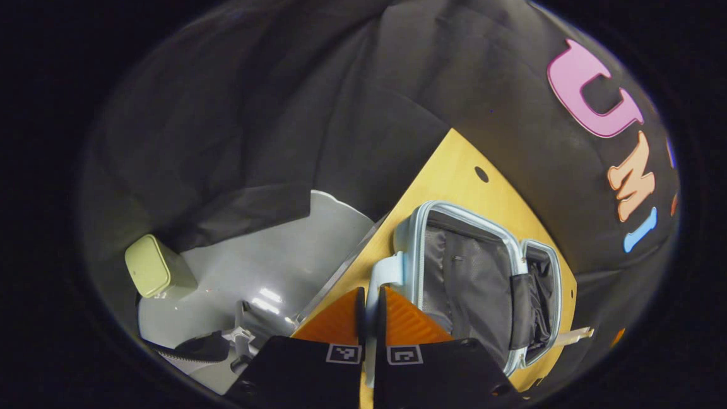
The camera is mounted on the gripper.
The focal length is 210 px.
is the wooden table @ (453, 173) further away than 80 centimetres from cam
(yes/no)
No
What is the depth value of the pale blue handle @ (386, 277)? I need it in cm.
That's 16.3 centimetres.
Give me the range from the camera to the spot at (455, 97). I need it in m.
The depth is 0.462 metres.
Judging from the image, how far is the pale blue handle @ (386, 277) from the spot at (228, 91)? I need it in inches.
About 18.4 inches.
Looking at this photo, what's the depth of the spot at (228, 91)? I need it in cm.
Around 28.3 centimetres.
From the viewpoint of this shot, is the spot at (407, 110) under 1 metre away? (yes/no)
Yes
